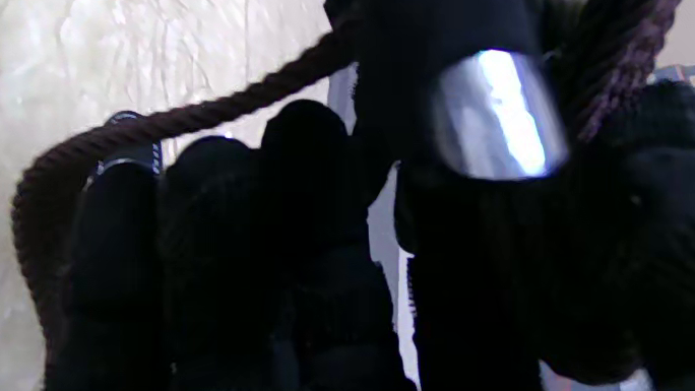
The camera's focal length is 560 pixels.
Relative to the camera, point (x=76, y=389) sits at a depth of 3 in.
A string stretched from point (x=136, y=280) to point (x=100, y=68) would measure 9 in.
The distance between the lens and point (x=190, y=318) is 3 in.
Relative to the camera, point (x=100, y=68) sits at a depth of 11 in.
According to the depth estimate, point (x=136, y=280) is 4 in from the camera.
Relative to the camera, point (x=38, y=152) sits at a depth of 9 in.
